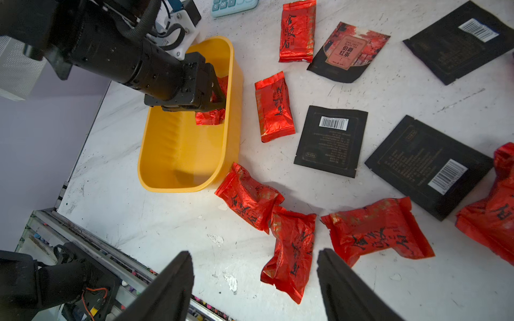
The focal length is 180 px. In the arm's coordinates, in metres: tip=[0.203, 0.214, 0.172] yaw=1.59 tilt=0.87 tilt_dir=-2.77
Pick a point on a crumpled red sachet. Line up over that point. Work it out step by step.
Crumpled red sachet: at (289, 250)
Where the gripper would land: (298, 240)
Error right in the picture ≈ -0.010 m
Error up in the picture ≈ -0.010 m
Picture right, in the arm's axes = (cos(yaw), sin(yaw)) = (cos(1.59), sin(1.59)) = (-0.019, 1.000)
Picture up, in the arm's axes = (-sin(yaw), cos(yaw)) = (-1.000, -0.019)
Move = error right * picture right + error up * picture up = -0.010 * (-0.019, 1.000) + (-0.010) * (-1.000, -0.019) = (0.010, -0.010) m
Target = tip + move = (0.203, 0.214) + (0.010, -0.010) = (0.213, 0.204) m
Distance to move = sqrt(0.010^2 + (-0.010)^2) = 0.014 m
Lined up to begin with (within 0.02 m)? 0.014 < 0.02, so yes
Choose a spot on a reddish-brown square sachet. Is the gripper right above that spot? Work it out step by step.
Reddish-brown square sachet: at (349, 50)
Where the gripper would land: (298, 240)
Error right in the picture ≈ 0.092 m
Error up in the picture ≈ 0.247 m
Picture right, in the arm's axes = (cos(yaw), sin(yaw)) = (cos(1.59), sin(1.59)) = (-0.019, 1.000)
Picture up, in the arm's axes = (-sin(yaw), cos(yaw)) = (-1.000, -0.019)
Move = error right * picture right + error up * picture up = 0.092 * (-0.019, 1.000) + 0.247 * (-1.000, -0.019) = (-0.249, 0.087) m
Target = tip + move = (0.203, 0.214) + (-0.249, 0.087) = (-0.046, 0.301) m
Distance to move = sqrt((-0.249)^2 + 0.087^2) = 0.264 m
Lined up (within 0.02 m)? 0.264 >= 0.02, so no
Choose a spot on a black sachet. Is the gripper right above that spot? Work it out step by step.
Black sachet: at (459, 38)
Where the gripper would land: (298, 240)
Error right in the picture ≈ 0.211 m
Error up in the picture ≈ 0.221 m
Picture right, in the arm's axes = (cos(yaw), sin(yaw)) = (cos(1.59), sin(1.59)) = (-0.019, 1.000)
Picture up, in the arm's axes = (-sin(yaw), cos(yaw)) = (-1.000, -0.019)
Move = error right * picture right + error up * picture up = 0.211 * (-0.019, 1.000) + 0.221 * (-1.000, -0.019) = (-0.225, 0.207) m
Target = tip + move = (0.203, 0.214) + (-0.225, 0.207) = (-0.022, 0.421) m
Distance to move = sqrt((-0.225)^2 + 0.207^2) = 0.306 m
Lined up (within 0.02 m)? 0.306 >= 0.02, so no
